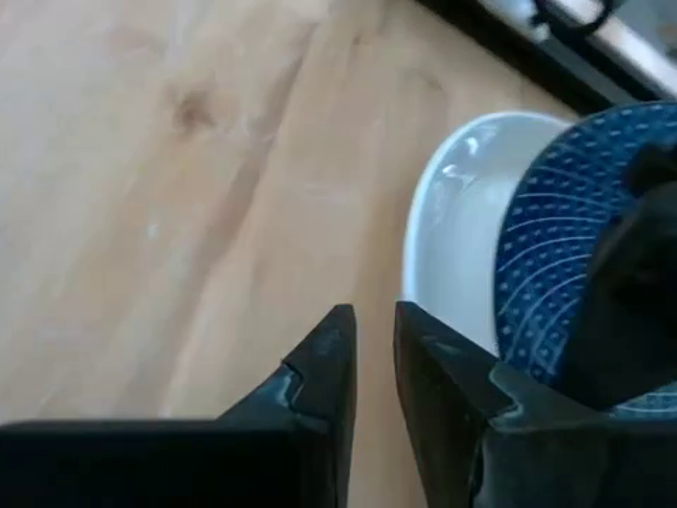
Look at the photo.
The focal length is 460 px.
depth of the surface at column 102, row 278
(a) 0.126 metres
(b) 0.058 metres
a
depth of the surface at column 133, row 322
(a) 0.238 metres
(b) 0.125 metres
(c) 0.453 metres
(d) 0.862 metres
b
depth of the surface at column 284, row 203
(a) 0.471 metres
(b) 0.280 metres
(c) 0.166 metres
c
